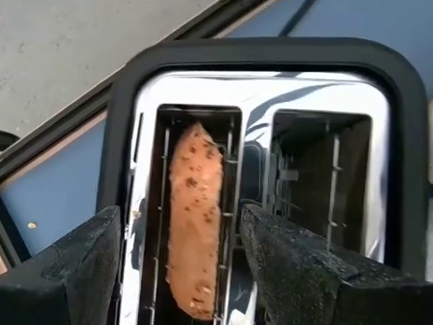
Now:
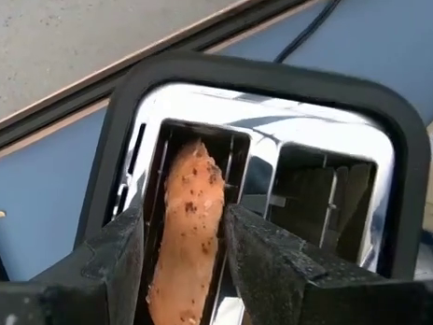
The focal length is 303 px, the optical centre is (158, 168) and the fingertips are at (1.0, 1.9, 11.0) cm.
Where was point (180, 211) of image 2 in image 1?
[182, 188]
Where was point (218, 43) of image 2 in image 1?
[218, 31]
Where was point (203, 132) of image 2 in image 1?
[200, 113]
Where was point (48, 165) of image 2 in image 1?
[70, 174]
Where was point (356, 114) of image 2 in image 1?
[345, 73]
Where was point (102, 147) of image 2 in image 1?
[107, 140]
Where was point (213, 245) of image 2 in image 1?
[215, 214]
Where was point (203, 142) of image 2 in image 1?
[201, 123]
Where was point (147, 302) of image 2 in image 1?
[168, 282]
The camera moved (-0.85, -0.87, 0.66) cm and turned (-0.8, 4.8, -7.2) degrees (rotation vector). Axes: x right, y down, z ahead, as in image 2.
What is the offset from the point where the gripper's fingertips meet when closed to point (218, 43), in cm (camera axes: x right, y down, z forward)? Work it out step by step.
Same point in image 1: (218, 31)
Lens distortion: small
Corrected for the turn = (218, 31) rotated by (0.8, -4.8, 7.2) degrees = (209, 35)
Disparity in x = 209 − 218 = -9 px, too small to triangulate
Estimated depth ≈ 28.7 cm
Right of the camera = (x − centre x) × depth / focal length = (218 − 158) × 28.7 / 303 = 5.7 cm
Down from the camera = (y − centre y) × depth / focal length = (43 − 168) × 28.7 / 303 = -11.8 cm
Offset = (right, down, depth) − fingertips = (5.7, -11.8, 28.7) − (1.0, 1.9, 11.0) = (4.7, -13.7, 17.7) cm
Between the fingers? no
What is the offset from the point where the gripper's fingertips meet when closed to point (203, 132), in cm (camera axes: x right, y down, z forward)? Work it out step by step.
Same point in image 1: (200, 113)
Lens distortion: small
Corrected for the turn = (200, 113) rotated by (0.8, -4.8, 7.2) degrees = (181, 113)
Disparity in x = 181 − 203 = -22 px
Pixels from centre = 181 − 158 = 23 px
Depth = (focal length × move right − pixels from centre × move ahead) / disparity = (303 × (-0.85) − 23 × 0.66) / (-22) = (-257.55 − 15.18) / (-22) = -272.73 / (-22) = 12.4 cm
Right of the camera = (x − centre x) × depth / focal length = (203 − 158) × 12.4 / 303 = 1.8 cm
Down from the camera = (y − centre y) × depth / focal length = (132 − 168) × 12.4 / 303 = -1.5 cm
Offset = (right, down, depth) − fingertips = (1.8, -1.5, 12.4) − (1.0, 1.9, 11.0) = (0.8, -3.4, 1.4) cm
Between the fingers? no
